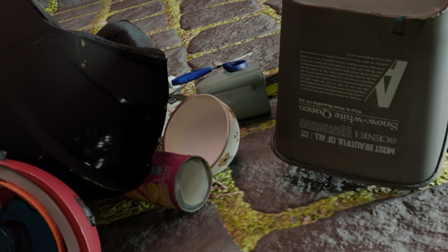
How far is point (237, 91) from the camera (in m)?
0.86
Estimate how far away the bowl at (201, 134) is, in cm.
79.2
